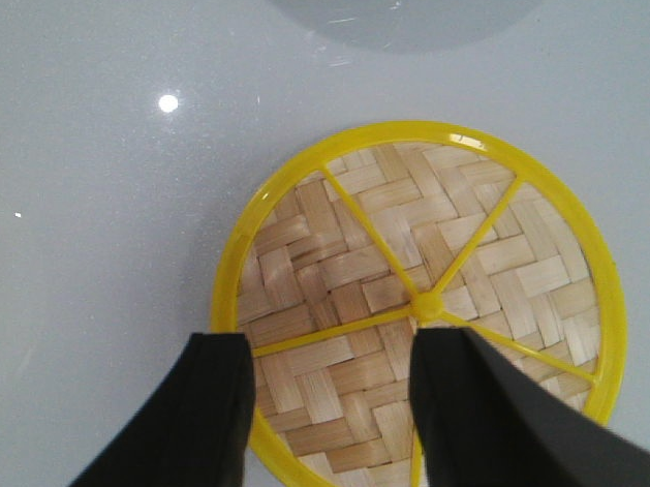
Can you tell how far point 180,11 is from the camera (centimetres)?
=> About 33.5 cm.
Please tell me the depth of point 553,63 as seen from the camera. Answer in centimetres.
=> About 32.7 cm.
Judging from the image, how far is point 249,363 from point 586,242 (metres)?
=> About 0.239 m.
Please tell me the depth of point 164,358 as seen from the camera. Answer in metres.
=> About 0.292 m.
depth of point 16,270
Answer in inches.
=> About 11.9 in.
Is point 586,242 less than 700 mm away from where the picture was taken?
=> Yes.
